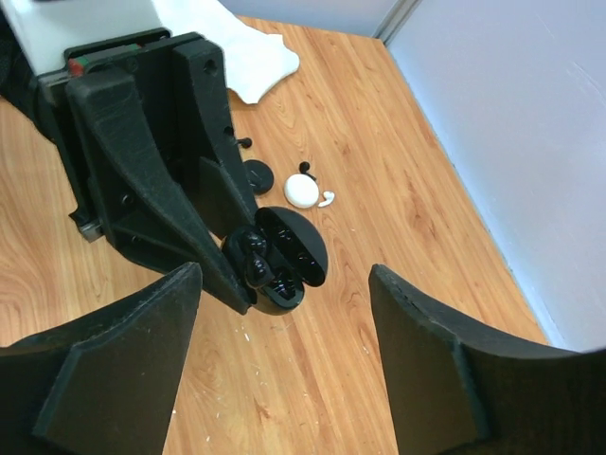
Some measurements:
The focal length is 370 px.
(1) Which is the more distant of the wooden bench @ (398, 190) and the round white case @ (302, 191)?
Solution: The wooden bench is the farther one.
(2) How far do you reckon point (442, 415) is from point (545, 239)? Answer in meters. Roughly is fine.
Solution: Just about 0.66 meters.
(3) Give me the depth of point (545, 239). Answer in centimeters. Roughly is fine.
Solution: Looks like 62 centimeters.
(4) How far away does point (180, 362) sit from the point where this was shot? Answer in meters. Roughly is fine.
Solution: It's roughly 0.13 meters from the lens.
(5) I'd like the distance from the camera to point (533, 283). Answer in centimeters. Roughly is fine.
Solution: Close to 64 centimeters.
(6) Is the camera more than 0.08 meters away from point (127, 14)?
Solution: yes
